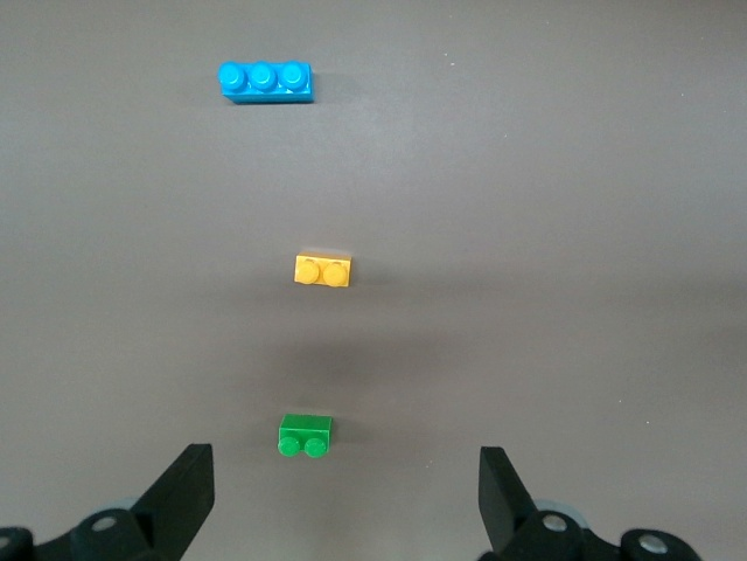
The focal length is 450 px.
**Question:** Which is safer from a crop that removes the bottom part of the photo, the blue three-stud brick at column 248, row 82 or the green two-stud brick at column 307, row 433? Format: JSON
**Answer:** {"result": "the blue three-stud brick"}

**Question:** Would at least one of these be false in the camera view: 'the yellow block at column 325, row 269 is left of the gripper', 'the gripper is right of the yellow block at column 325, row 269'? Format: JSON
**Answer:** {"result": "no"}

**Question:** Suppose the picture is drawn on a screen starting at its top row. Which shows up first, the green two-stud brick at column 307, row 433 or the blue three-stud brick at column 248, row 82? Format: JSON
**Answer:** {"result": "the blue three-stud brick"}

